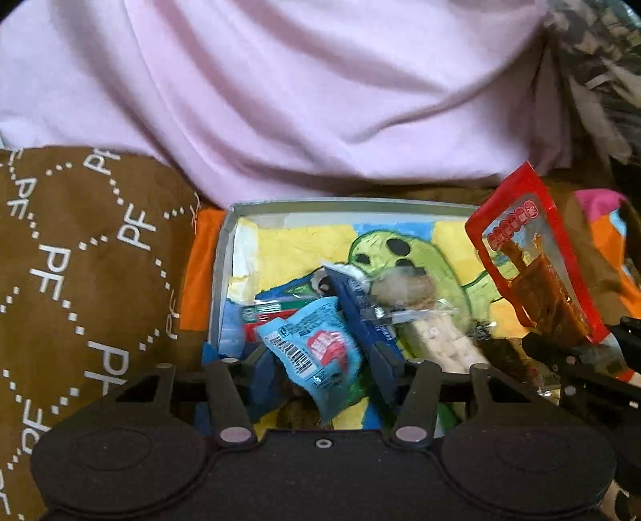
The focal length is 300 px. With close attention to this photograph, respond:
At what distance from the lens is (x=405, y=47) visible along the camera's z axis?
25.7 cm

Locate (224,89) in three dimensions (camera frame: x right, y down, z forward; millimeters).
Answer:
(-95, -179, 235)

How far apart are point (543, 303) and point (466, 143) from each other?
0.264 meters

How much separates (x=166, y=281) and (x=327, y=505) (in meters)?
0.192

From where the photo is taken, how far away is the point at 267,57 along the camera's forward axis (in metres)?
0.235

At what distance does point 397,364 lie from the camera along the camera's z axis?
12.2 cm

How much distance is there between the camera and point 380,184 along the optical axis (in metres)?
0.317

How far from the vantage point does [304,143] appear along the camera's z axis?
27.7cm

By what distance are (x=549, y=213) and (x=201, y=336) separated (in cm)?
26.2

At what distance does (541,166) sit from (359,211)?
1.160 ft

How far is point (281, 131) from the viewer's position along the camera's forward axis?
0.876 feet

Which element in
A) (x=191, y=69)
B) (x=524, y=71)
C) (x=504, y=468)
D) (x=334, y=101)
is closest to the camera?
(x=504, y=468)

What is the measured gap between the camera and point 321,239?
283mm

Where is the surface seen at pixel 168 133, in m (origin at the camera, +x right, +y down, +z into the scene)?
(-0.143, -0.131, 0.226)

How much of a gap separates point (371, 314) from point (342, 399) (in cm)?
6.2

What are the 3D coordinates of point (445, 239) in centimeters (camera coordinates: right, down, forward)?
(12.9, -3.9, 29.9)

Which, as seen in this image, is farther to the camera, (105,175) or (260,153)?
(260,153)

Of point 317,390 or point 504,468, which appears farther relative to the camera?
point 317,390

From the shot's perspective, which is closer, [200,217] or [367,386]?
[367,386]

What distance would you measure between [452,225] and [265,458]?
0.312 metres

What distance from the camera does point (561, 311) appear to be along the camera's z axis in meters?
0.150

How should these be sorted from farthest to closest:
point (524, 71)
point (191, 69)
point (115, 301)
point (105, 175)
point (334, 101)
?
1. point (524, 71)
2. point (334, 101)
3. point (191, 69)
4. point (105, 175)
5. point (115, 301)

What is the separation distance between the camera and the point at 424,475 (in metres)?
0.044
